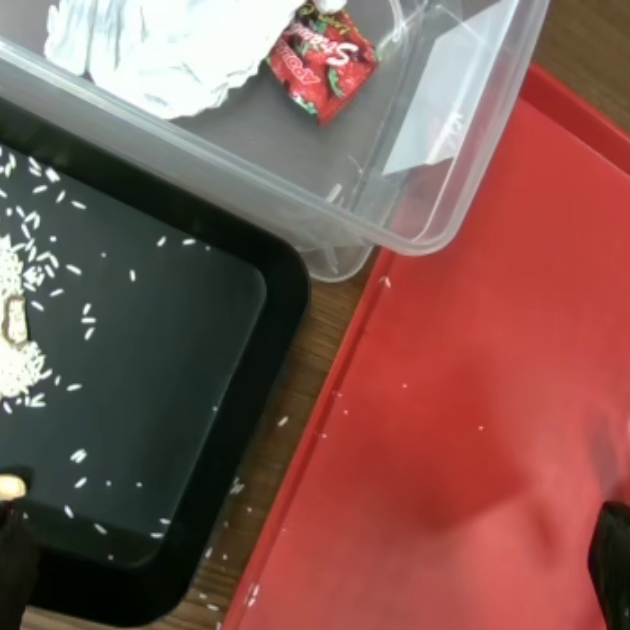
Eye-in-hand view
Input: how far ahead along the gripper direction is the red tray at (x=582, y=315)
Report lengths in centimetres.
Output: 27.6
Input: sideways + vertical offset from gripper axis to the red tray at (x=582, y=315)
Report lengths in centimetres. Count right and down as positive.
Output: (+17.6, +9.0)
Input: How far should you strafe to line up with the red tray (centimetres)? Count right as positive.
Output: +17.6
